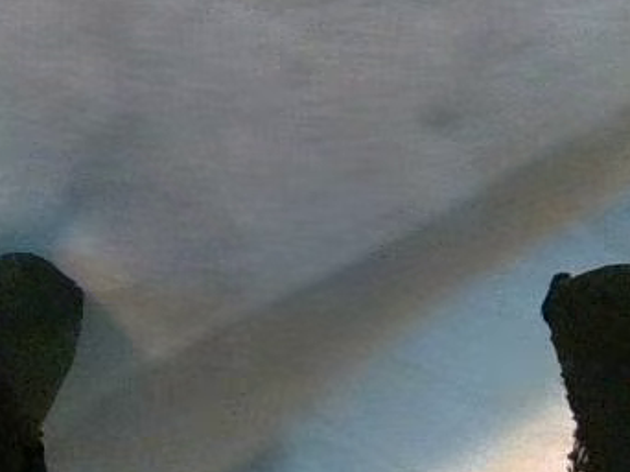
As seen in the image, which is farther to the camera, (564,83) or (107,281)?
(564,83)

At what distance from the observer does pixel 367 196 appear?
11.6 centimetres

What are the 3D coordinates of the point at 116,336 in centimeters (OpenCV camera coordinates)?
(-2.8, 1.5, 10.5)

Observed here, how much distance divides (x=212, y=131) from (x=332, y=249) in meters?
0.028

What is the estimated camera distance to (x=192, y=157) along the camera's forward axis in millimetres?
101

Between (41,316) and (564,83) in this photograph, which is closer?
(41,316)

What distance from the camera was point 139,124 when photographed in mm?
96

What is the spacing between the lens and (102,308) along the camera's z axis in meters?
0.101

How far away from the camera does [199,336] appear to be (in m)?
0.113

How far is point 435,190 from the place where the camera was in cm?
12.1

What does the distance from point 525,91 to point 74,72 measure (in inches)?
2.87

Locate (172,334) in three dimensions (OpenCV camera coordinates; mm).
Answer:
(-22, 15, 111)

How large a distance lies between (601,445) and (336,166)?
51 mm

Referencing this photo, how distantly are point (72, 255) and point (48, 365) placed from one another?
0.016m

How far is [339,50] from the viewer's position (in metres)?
0.106

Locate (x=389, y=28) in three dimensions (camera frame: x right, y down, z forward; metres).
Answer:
(0.011, -0.030, 0.109)

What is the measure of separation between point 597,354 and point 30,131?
0.247 feet

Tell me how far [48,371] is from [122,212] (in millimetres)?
23

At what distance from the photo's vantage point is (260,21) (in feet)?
0.325

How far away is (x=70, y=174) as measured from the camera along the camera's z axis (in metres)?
0.092
